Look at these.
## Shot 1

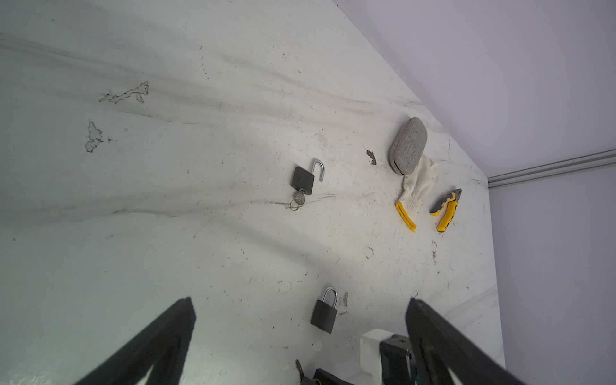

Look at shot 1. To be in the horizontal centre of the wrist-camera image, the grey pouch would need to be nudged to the left.
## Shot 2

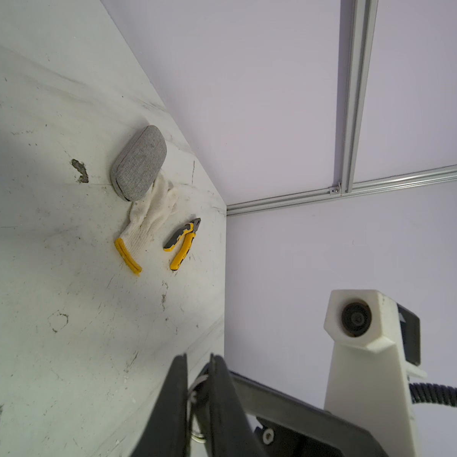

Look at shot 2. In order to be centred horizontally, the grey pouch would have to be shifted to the right.
